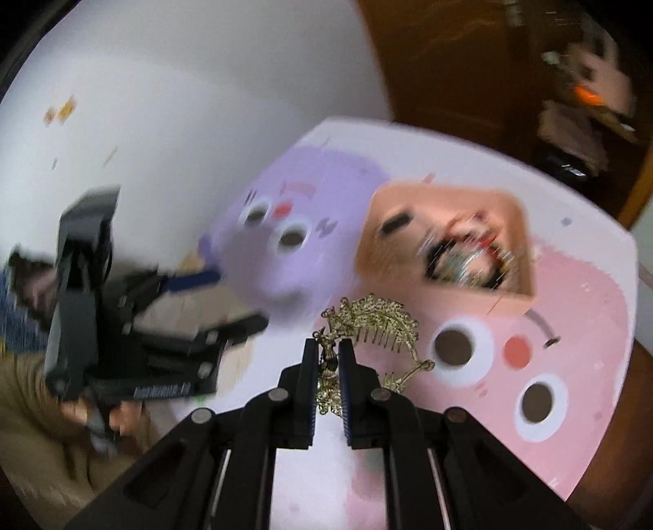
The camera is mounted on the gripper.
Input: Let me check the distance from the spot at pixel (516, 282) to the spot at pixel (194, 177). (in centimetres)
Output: Going straight from the spot at pixel (516, 282) to the spot at pixel (194, 177) covers 93.4 centimetres.
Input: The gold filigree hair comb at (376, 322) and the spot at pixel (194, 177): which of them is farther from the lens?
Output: Of the gold filigree hair comb at (376, 322) and the spot at pixel (194, 177), the one with the larger depth is the spot at pixel (194, 177).
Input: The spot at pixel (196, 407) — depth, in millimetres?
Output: The spot at pixel (196, 407) has a depth from the camera of 269 millimetres.
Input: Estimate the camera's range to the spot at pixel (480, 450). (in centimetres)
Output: In camera coordinates, the spot at pixel (480, 450) has a depth of 5.1 centimetres.
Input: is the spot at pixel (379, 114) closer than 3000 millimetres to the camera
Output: yes
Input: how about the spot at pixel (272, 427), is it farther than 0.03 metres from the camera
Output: yes
